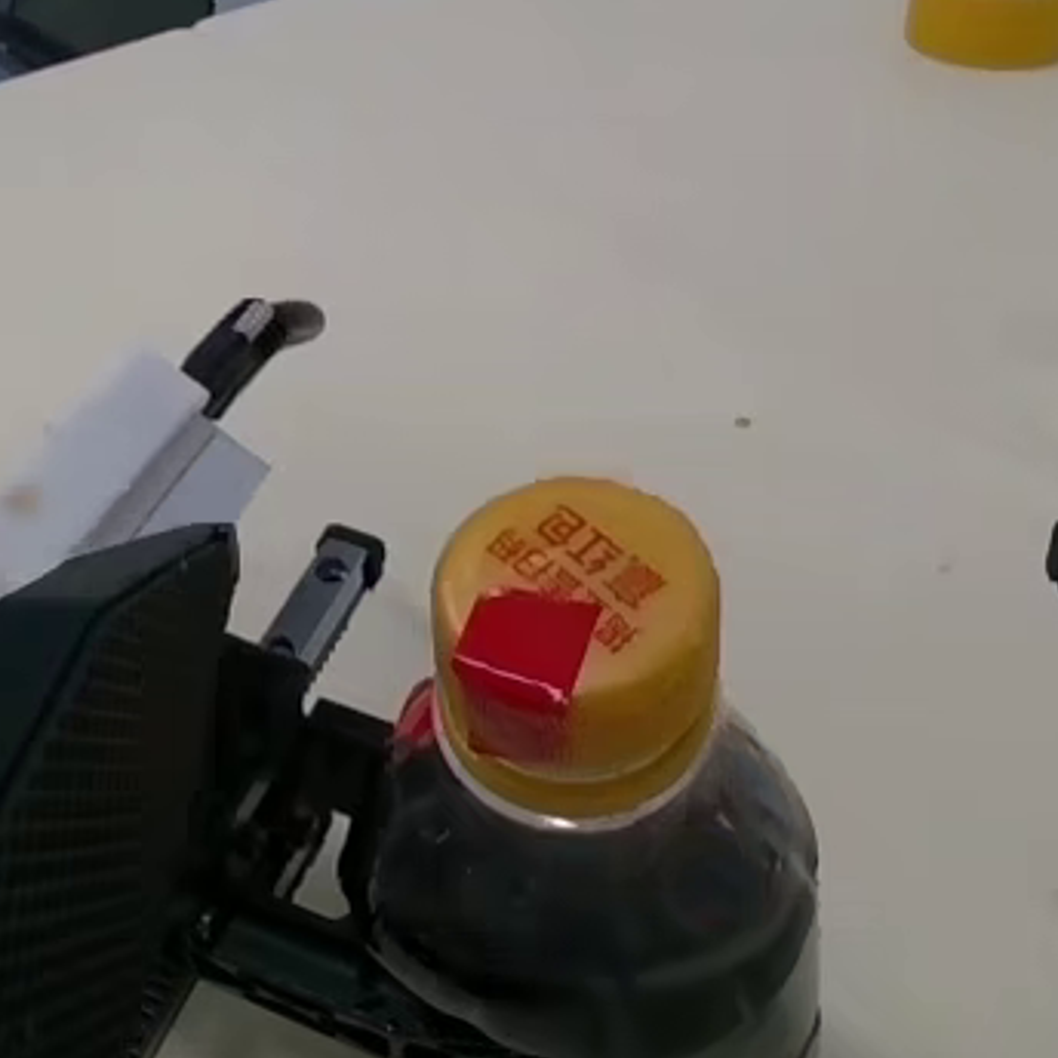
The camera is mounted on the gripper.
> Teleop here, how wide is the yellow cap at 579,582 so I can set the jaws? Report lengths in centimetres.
Best guess: 2.9 centimetres.
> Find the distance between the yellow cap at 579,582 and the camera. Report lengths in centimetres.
Somewhere near 12.7 centimetres.
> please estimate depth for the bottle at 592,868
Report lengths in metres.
It's roughly 0.141 metres from the lens.
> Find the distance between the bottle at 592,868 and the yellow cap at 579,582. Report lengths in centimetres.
It comes to 3.8 centimetres.
